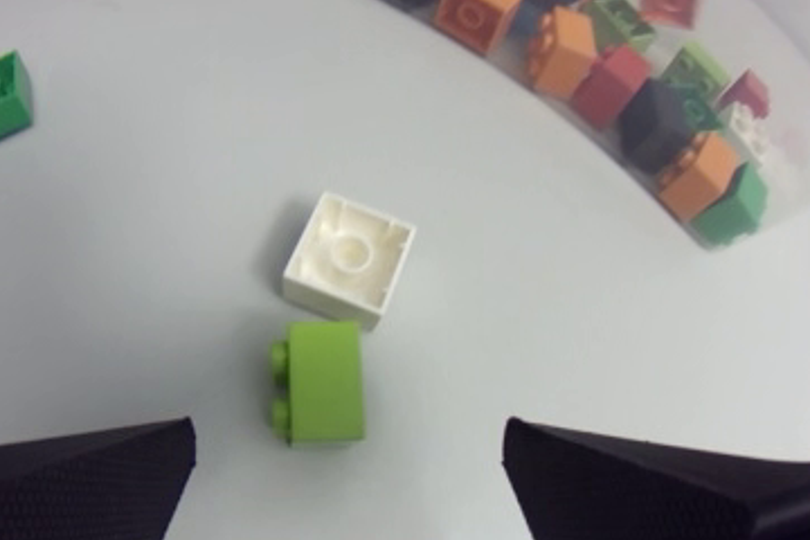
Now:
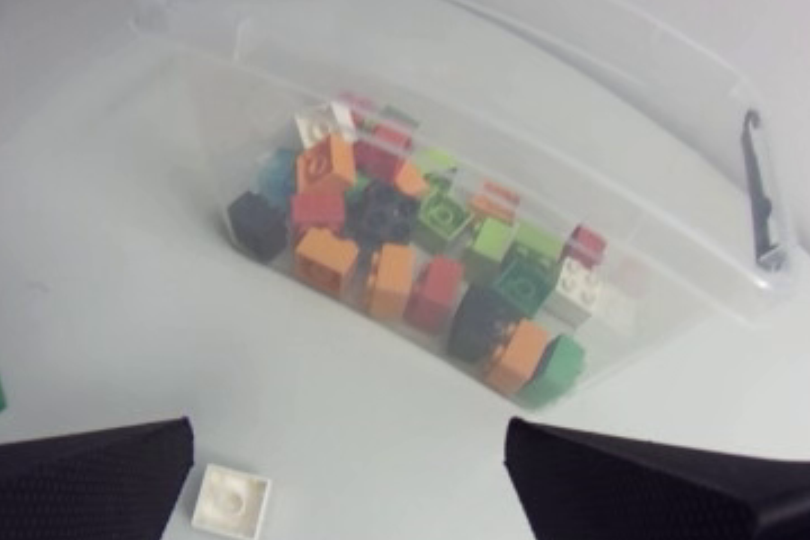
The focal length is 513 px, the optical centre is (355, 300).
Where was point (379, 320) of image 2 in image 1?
[542, 96]
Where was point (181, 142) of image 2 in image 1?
out of view
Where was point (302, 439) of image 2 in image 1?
[440, 207]
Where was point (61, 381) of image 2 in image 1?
[116, 97]
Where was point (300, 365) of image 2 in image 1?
[443, 122]
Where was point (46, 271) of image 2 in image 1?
out of view
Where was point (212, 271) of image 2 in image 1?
[339, 10]
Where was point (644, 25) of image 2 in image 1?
out of view
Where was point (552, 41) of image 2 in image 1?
out of view
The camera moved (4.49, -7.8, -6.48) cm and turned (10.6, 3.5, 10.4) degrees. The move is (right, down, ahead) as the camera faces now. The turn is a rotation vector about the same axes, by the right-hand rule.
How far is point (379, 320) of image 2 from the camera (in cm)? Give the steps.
In image 1: (542, 96)
Lens distortion: too large to triangulate
Depth by eye ≈ 30.0 cm
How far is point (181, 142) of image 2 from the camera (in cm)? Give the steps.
In image 1: out of view, so can't triangulate
Depth by eye ≈ 37.2 cm
